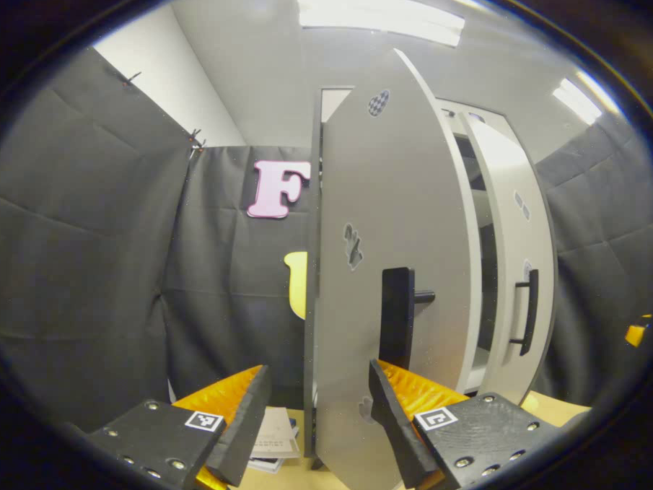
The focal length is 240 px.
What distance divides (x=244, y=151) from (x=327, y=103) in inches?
29.75

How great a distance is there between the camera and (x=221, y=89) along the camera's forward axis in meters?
1.714

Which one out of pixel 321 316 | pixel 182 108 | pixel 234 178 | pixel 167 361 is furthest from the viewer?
pixel 182 108

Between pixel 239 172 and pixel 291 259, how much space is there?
0.552 metres

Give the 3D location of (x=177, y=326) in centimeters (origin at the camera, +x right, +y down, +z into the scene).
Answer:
(-58.3, 36.3, 71.5)

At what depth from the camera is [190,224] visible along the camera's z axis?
0.858 meters

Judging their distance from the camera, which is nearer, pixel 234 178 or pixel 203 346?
pixel 203 346

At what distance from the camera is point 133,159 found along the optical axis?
0.598 m

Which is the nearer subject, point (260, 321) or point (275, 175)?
point (260, 321)

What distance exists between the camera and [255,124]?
2368mm

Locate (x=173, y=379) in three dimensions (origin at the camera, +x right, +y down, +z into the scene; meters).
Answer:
(-0.628, 0.636, 0.644)

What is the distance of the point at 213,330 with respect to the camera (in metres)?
0.749

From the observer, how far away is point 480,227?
664 millimetres

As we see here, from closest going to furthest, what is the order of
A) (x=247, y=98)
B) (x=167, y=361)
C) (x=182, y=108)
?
1. (x=167, y=361)
2. (x=182, y=108)
3. (x=247, y=98)

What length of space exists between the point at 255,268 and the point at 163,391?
74.1 centimetres

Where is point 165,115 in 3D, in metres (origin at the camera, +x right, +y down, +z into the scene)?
(-0.748, -0.712, 0.728)

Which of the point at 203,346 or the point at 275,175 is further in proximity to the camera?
the point at 275,175

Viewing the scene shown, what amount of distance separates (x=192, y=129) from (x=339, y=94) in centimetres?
164.7

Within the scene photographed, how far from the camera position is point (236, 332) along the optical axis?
766mm

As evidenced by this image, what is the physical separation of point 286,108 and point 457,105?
225.8 cm

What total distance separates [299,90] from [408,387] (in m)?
2.583

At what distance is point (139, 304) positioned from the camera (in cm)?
60.8

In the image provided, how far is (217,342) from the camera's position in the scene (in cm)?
74.0
